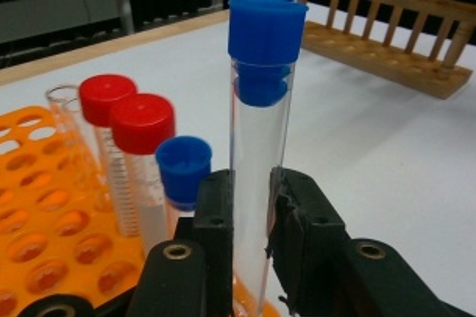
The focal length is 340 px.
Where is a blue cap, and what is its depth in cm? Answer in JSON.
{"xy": [183, 153], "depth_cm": 9.7}
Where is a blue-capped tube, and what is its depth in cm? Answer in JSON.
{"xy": [266, 27], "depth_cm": 6.0}
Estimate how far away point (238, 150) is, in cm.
7.7
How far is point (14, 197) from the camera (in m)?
0.18
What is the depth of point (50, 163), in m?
0.21
